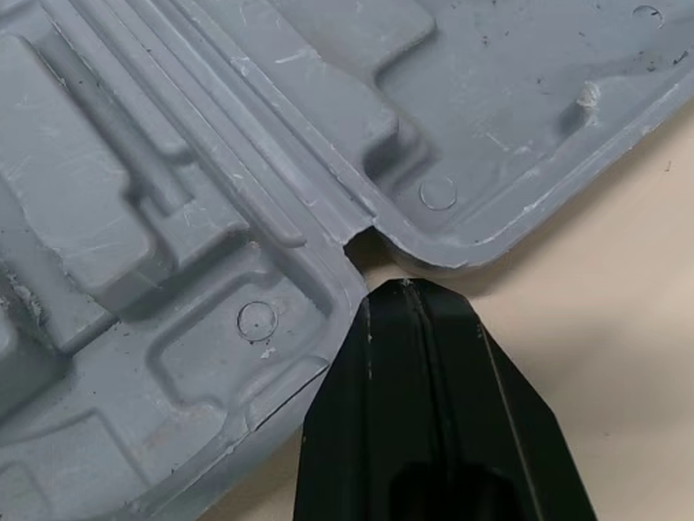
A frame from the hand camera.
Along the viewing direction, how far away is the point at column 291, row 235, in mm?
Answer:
Close to 96 millimeters.
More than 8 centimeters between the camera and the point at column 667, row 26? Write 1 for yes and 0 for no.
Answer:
1
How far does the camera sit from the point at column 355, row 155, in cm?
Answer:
Depth: 10.2 centimeters.
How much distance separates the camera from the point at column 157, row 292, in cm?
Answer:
Maybe 10.2 centimeters.
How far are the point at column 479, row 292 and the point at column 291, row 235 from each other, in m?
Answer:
Close to 0.039 meters.
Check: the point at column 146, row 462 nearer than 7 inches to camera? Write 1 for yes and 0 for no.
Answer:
1
